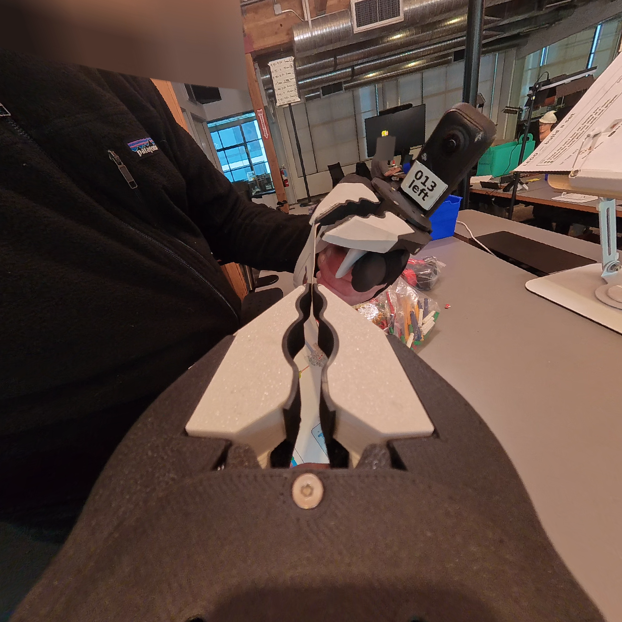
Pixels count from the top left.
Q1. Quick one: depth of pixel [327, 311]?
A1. 10.8cm

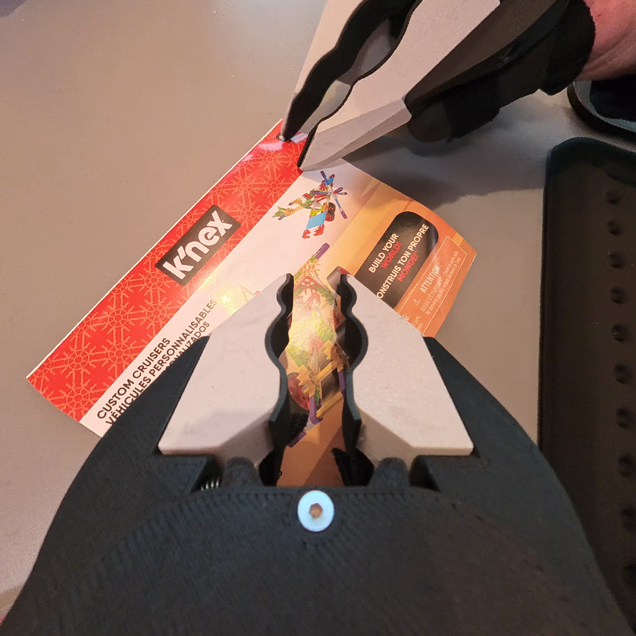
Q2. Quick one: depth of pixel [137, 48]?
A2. 17.1cm

